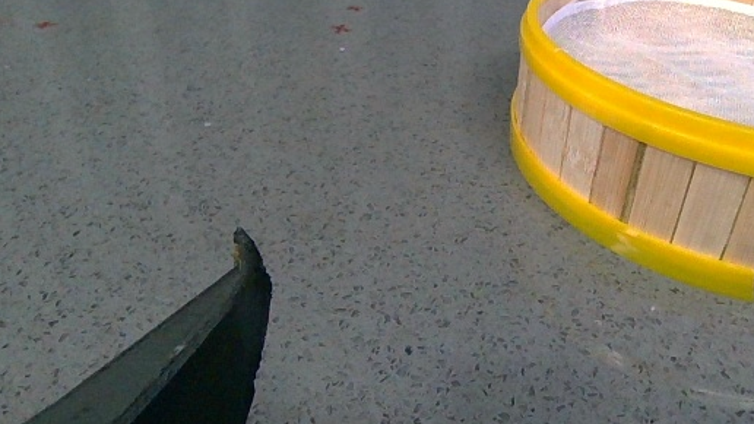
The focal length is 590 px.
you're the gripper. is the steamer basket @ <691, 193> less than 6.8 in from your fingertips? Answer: Yes.
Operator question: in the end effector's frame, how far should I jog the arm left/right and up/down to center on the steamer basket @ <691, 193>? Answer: 2.9 in to the right and 1.7 in down.
